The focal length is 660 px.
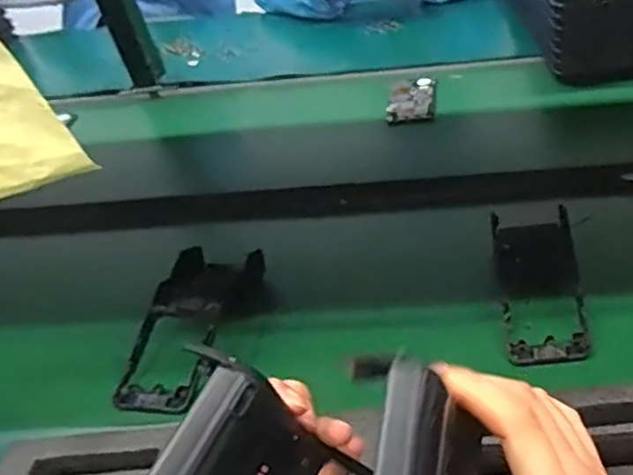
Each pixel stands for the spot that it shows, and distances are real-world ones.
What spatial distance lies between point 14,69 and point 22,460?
0.247m

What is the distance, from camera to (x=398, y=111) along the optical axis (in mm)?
901

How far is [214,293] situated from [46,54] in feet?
3.424

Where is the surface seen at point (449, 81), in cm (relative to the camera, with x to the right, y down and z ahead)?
(19.9, -22.9, 95.5)

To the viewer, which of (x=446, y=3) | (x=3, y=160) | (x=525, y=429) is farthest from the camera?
(x=446, y=3)

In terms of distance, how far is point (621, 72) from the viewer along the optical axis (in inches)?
34.90

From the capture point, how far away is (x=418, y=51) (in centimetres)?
115.4

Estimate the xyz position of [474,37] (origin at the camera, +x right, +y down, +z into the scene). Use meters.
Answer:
(0.295, -0.370, 1.190)

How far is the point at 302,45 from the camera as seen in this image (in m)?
1.219

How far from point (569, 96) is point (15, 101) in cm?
73.0

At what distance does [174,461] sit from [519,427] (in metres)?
0.125

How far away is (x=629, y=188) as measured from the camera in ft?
2.229

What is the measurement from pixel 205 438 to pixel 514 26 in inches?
45.65

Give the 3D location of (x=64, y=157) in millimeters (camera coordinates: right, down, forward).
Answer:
(-137, -46, 422)

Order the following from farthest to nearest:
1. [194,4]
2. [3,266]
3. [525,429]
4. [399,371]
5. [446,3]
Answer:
1. [194,4]
2. [446,3]
3. [3,266]
4. [525,429]
5. [399,371]

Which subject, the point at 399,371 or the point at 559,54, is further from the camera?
the point at 559,54

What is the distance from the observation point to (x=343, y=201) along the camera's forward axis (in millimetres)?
779

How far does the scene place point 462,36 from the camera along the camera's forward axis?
1.190m

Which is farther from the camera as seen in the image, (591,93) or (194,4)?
(194,4)

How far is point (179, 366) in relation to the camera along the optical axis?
64.7 cm

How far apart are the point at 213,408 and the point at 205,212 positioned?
1.956 ft

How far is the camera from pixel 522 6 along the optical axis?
48.94 inches
